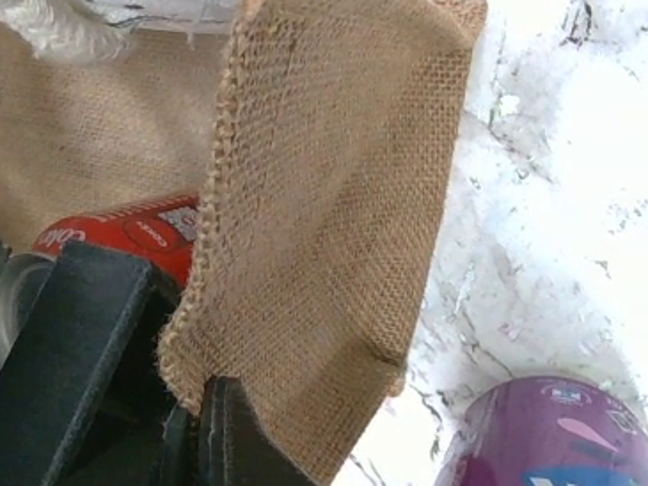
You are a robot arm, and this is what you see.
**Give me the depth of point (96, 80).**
28.1 centimeters

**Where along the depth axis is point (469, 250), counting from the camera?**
24.9 centimeters

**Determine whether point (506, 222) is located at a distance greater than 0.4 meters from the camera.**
no

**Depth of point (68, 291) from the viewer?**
11.4 centimeters

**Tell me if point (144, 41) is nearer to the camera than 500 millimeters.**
yes

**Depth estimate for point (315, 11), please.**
12.8 centimeters

